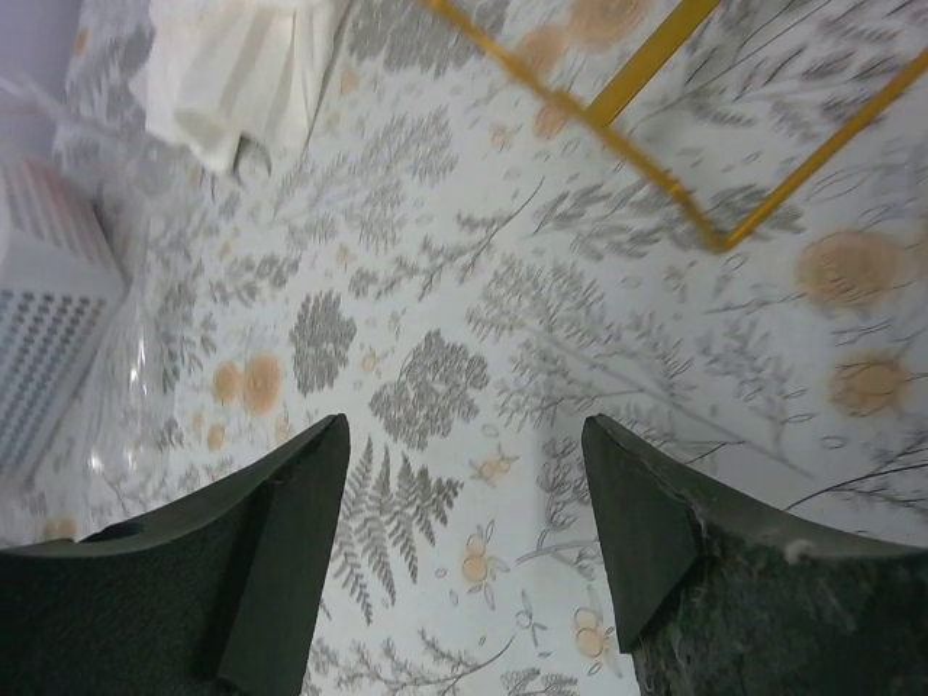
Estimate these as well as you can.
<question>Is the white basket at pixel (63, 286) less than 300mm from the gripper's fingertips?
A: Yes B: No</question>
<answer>B: No</answer>
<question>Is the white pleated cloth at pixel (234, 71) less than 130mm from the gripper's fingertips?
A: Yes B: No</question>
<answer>B: No</answer>
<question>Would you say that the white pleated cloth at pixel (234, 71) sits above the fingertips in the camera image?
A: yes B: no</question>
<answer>A: yes</answer>
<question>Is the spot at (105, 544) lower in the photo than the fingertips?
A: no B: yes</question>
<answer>B: yes</answer>
